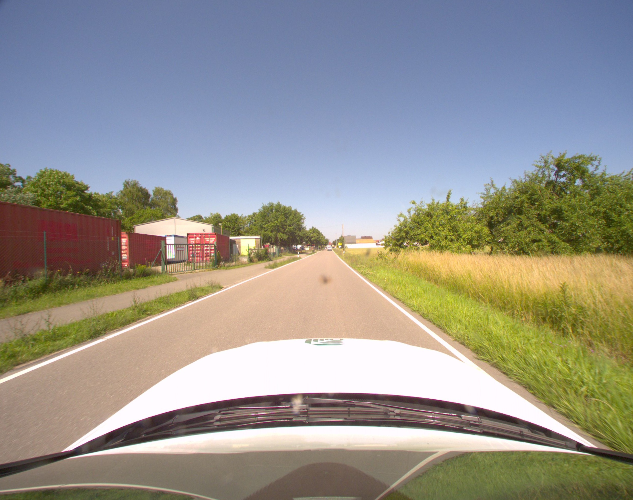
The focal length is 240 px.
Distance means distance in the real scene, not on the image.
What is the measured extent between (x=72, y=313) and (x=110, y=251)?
6584mm

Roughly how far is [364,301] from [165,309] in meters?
5.34

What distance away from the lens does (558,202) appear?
1625 centimetres

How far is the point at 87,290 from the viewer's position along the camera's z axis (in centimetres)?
804

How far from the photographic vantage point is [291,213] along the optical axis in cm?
6061

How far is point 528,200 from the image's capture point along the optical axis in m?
16.1

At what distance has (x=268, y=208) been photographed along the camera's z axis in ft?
202

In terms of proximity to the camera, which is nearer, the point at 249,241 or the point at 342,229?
the point at 249,241

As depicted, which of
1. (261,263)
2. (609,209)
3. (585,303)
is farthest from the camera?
(261,263)

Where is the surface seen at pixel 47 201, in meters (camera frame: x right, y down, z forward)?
(-42.05, -7.25, 36.49)

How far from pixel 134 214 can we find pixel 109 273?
51.3 m

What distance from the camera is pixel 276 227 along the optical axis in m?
56.9

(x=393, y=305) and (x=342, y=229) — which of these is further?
(x=342, y=229)

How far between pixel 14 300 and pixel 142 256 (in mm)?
12991

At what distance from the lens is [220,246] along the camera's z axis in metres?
22.7

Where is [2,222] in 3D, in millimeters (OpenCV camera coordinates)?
(-9630, -795, 7159)

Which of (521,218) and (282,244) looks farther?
(282,244)

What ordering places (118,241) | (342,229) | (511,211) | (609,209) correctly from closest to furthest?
(118,241), (609,209), (511,211), (342,229)

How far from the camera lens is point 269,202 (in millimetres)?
61290

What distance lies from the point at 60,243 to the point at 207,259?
8625 mm

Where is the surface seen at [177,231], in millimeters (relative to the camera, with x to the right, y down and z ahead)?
(-18094, -2140, 29920)

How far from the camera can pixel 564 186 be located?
1699 centimetres

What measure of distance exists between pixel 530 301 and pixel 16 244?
14.3m
